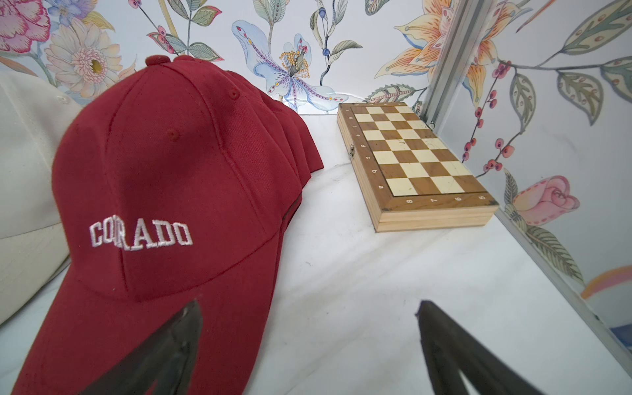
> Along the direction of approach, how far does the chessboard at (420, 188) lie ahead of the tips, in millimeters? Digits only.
150
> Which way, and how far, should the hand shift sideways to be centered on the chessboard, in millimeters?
117 right
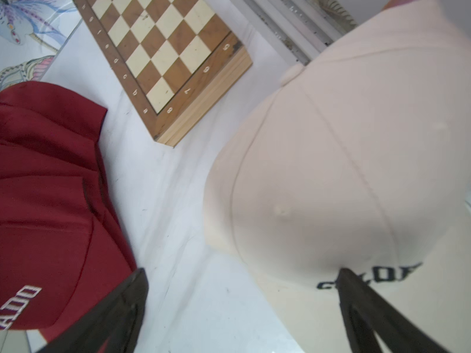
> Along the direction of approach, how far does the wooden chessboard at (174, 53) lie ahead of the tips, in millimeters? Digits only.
160
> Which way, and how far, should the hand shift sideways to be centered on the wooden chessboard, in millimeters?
68 left
